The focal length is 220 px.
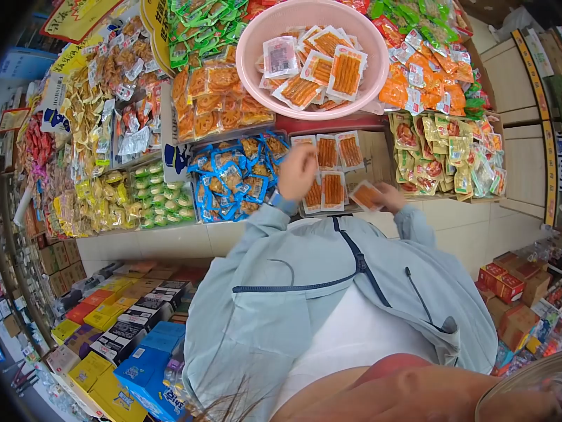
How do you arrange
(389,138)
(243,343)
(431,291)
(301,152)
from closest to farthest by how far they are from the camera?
1. (243,343)
2. (431,291)
3. (301,152)
4. (389,138)

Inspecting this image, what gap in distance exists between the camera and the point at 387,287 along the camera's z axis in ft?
0.708

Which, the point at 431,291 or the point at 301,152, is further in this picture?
the point at 301,152

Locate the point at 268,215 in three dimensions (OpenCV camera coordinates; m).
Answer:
(-0.025, 0.009, 0.419)

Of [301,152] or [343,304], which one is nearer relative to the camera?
[343,304]

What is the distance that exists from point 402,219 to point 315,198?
26.6 centimetres

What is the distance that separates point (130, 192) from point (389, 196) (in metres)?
0.870

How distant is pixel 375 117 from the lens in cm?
58.3

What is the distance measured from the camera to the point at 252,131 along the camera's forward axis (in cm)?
59.5

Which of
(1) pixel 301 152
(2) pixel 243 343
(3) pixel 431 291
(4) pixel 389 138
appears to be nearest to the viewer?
(2) pixel 243 343

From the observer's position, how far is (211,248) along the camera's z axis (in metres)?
1.616

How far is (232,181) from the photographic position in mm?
578

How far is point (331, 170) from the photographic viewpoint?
25.01 inches

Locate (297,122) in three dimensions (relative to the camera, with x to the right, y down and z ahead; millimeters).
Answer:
(45, -262, 605)

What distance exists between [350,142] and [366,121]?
8.7 cm

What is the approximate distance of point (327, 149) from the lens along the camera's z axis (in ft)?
2.010

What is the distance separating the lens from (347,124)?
0.588 m

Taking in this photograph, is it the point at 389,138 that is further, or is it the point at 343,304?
the point at 389,138

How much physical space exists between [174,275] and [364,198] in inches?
60.85

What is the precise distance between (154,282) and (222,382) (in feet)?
4.874

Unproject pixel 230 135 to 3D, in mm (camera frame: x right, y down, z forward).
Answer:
(-147, -218, 592)

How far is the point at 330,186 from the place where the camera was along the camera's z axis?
632mm

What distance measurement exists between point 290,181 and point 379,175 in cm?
36.5
